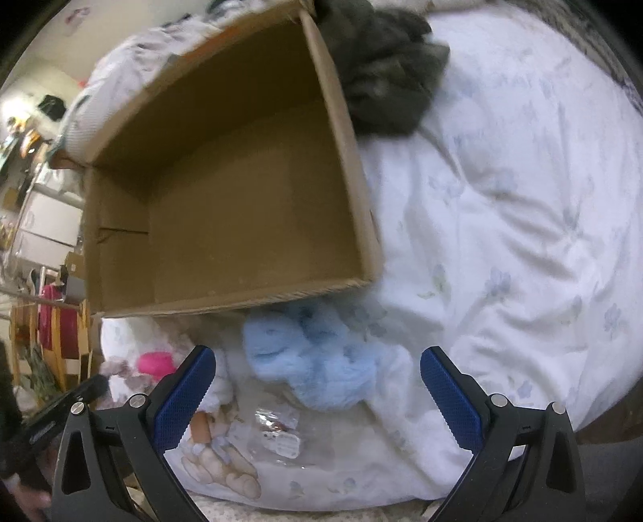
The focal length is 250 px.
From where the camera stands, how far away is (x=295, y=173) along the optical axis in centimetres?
20.3

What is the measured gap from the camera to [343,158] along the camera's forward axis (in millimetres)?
92

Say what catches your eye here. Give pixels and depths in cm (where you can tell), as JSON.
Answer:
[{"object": "small clear plastic packet", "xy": [280, 431]}, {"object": "fluffy light-blue scrunchie", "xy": [313, 357], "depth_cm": 12.2}, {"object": "box", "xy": [224, 192], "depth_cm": 22.7}]

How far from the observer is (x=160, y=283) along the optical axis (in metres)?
0.259

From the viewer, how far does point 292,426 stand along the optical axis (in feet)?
0.584

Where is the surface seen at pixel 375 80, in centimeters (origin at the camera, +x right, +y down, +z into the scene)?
(4.8, -17.2, 16.0)

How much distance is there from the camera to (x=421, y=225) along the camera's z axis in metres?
0.172

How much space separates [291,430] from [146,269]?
0.840 feet

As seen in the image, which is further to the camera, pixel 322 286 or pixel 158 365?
pixel 158 365

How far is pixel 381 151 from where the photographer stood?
202 millimetres

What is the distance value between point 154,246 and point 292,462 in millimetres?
291

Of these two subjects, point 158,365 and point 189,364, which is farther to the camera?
point 158,365

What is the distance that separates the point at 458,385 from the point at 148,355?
0.277m

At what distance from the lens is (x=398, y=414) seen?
14.8 centimetres

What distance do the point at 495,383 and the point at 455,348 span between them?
0.045m

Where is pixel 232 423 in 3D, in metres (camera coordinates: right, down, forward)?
(-0.083, 0.137, 0.194)

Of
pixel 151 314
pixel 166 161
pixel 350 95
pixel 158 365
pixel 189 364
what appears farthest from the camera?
pixel 166 161

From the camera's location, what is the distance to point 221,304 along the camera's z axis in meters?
0.121
